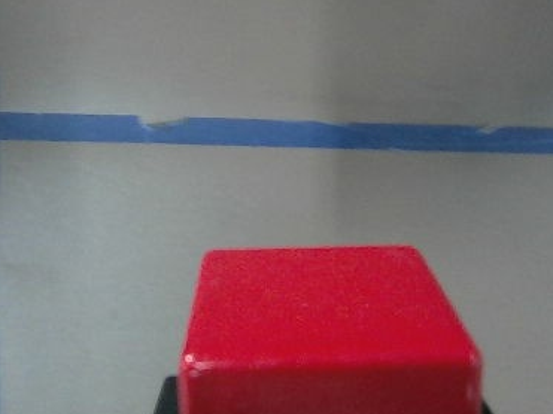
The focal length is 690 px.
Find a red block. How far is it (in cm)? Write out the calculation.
Pixel: (328, 379)
Endpoints: (179, 383), (479, 383)
Apparent size = 479 - 179 = 300 px
Actual size ≈ 4.9 cm
Depth = focal length × actual size / apparent size = 690 × 4.9 / 300 = 11.3 cm
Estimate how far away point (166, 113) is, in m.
0.281
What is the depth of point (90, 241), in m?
0.289
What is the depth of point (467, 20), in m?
0.283
